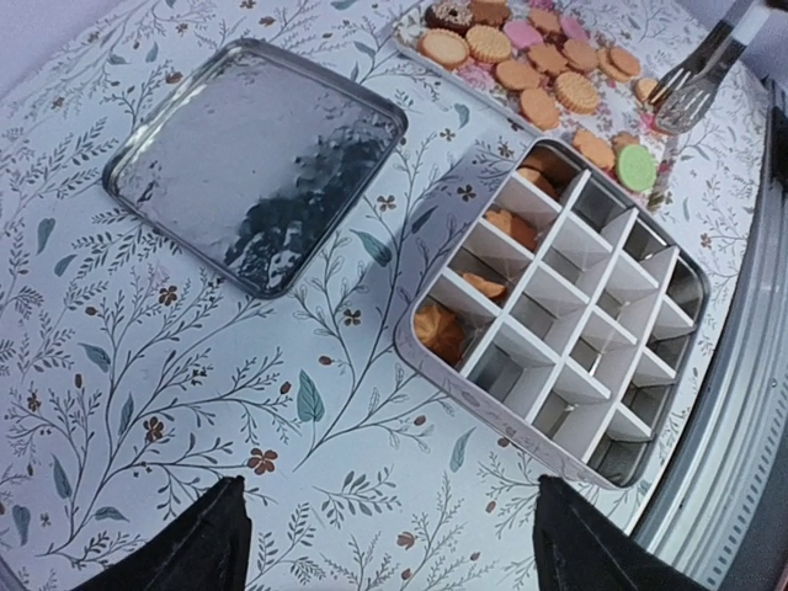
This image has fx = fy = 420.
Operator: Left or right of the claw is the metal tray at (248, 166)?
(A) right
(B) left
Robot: (B) left
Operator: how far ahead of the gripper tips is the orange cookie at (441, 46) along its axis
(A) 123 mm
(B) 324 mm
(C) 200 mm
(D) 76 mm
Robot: (B) 324 mm
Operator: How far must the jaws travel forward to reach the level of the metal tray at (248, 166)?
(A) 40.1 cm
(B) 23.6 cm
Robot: (B) 23.6 cm
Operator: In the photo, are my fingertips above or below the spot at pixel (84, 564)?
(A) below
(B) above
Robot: (B) above
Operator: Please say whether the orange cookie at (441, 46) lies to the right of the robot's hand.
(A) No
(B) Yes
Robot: (B) Yes
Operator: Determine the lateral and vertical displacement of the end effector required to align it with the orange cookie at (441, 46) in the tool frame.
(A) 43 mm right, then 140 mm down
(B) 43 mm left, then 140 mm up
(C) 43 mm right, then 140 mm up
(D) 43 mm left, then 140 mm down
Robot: (C) 43 mm right, then 140 mm up
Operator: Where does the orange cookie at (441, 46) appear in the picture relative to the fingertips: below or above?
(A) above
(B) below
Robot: (A) above
